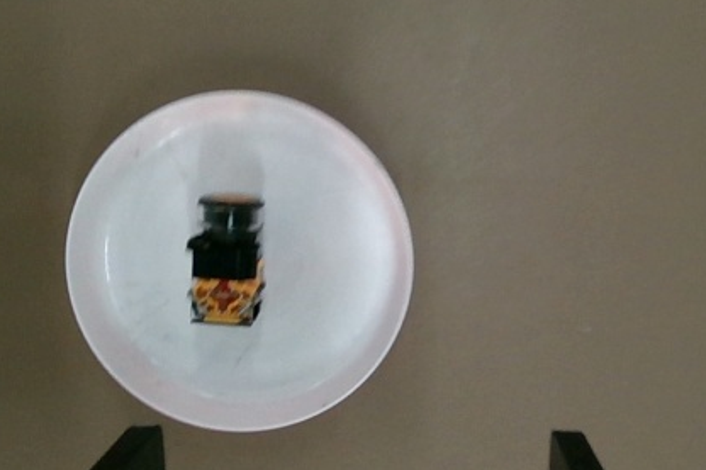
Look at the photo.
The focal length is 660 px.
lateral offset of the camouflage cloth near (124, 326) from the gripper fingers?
Can't see any camouflage cloth
